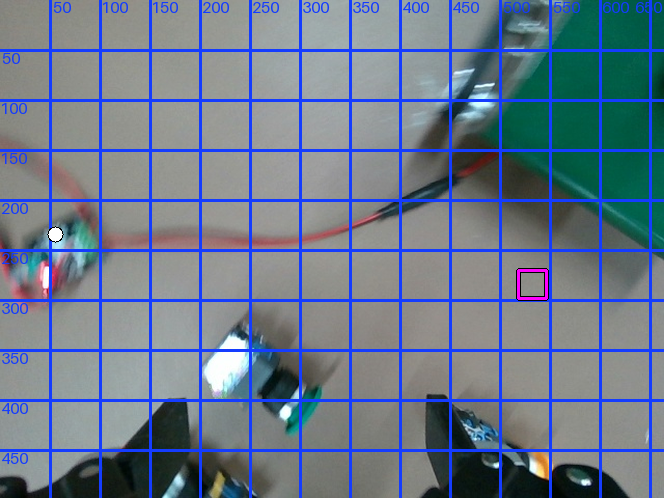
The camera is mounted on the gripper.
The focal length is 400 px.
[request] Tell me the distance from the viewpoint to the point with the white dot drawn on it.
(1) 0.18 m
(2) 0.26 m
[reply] 2
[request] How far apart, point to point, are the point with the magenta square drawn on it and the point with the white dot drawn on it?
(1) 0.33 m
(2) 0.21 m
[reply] 1
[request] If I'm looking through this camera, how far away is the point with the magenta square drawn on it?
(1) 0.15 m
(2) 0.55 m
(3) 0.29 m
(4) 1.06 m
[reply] 3
